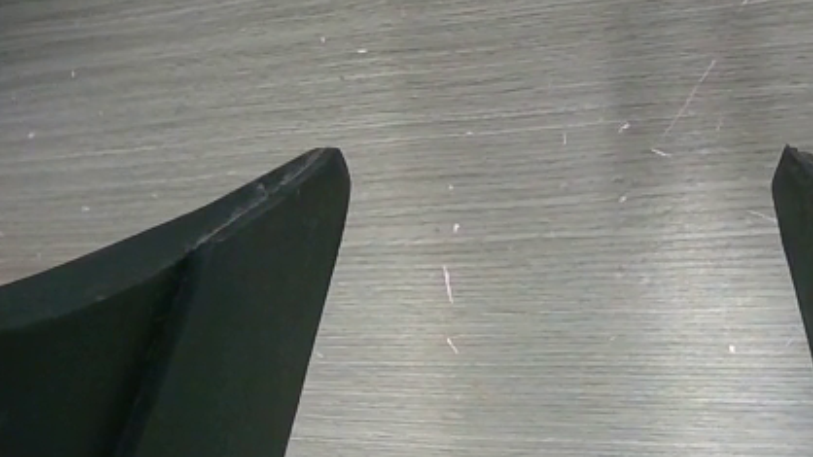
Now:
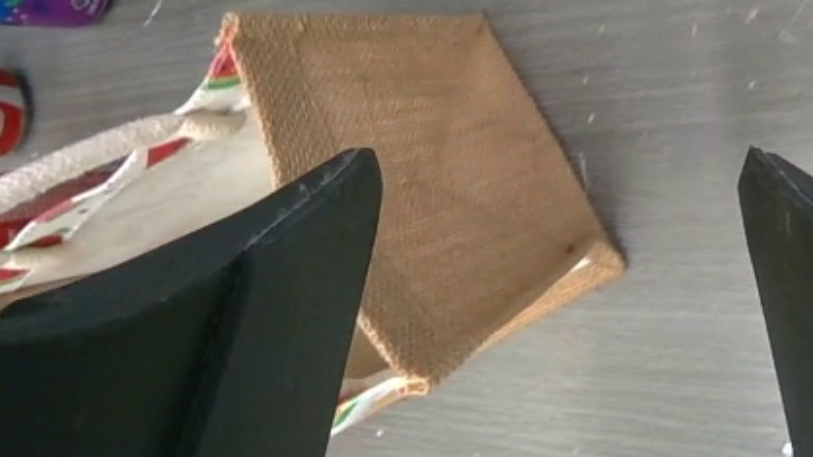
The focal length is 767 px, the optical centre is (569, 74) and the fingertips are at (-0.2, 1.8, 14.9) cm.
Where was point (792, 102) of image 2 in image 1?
[664, 218]
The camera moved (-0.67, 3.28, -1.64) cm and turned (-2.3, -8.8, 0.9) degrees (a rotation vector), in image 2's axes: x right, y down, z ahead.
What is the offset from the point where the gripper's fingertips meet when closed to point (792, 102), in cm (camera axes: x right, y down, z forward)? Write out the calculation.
In image 1: (664, 218)
Lens distortion: small
With the camera's turn undone = (664, 218) rotated by (2.3, 8.8, -0.9) degrees = (788, 188)
Shift in y = 188 - 102 = 86 px
Pixels from centre = 188 - 74 = 114 px
Depth = (focal length * move down - pixels from centre * move ahead) / shift = (767 * 3.28 - 114 * (-1.64)) / 86 = (2515.76 - (-186.96)) / 86 = 2702.72 / 86 = 31.4 cm
Right of the camera = (x - centre x) * depth / focal length = (792 - 569) * 31.4 / 767 = 9.1 cm
Down from the camera = (y - centre y) * depth / focal length = (102 - 74) * 31.4 / 767 = 1.1 cm
Offset = (right, down, depth) - fingertips = (9.1, 1.1, 31.4) - (-0.2, 1.8, 14.9) = (9.3, -0.7, 16.5) cm
Would closing now pinch that exact spot? no
